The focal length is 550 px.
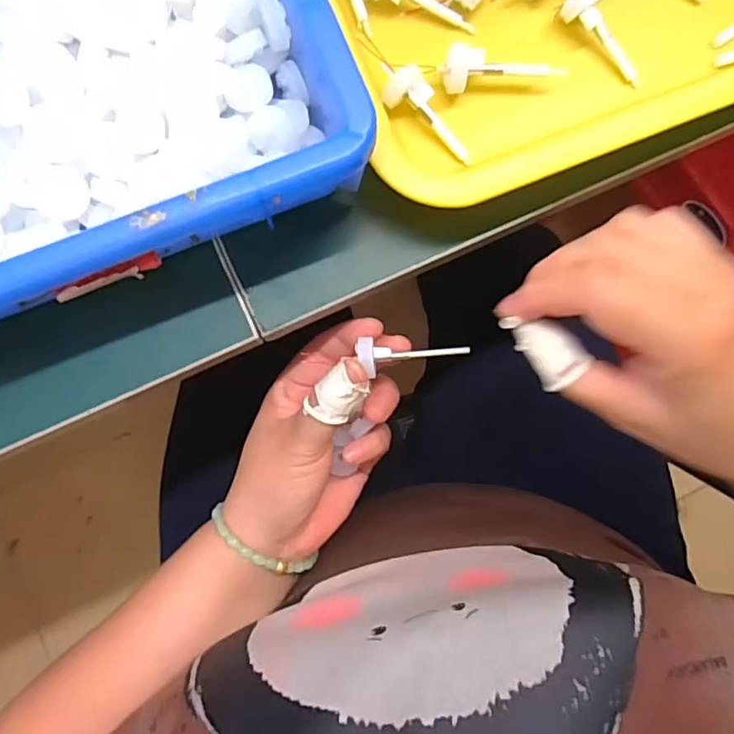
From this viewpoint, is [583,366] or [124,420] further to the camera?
[124,420]

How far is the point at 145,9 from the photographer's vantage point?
0.223 meters

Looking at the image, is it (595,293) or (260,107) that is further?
(260,107)

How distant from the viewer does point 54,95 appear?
8.72 inches

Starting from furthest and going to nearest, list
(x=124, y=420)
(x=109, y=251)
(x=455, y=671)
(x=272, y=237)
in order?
(x=124, y=420) > (x=272, y=237) > (x=455, y=671) > (x=109, y=251)

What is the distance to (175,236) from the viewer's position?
0.194 metres

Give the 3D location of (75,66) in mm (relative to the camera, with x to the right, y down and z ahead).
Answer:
(-120, -124, 221)

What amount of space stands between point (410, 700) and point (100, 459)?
2.772ft

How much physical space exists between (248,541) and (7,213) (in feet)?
0.618

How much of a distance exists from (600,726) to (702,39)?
309mm

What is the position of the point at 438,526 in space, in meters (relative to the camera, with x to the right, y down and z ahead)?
(0.048, 0.106, 0.378)

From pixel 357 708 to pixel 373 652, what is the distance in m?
0.023

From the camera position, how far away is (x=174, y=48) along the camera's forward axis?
0.222m

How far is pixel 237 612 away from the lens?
293mm

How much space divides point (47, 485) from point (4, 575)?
6.38 inches

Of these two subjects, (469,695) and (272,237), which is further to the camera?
(272,237)

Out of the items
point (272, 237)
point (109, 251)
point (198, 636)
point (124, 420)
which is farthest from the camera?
point (124, 420)

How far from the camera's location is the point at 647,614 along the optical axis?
224 millimetres

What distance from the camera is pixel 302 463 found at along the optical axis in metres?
0.281

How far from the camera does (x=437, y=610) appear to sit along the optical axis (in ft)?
0.789

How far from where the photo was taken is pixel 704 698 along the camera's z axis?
0.678ft

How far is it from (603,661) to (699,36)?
29.2cm

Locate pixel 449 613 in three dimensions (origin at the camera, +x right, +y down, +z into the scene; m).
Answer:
(0.034, 0.102, 0.236)
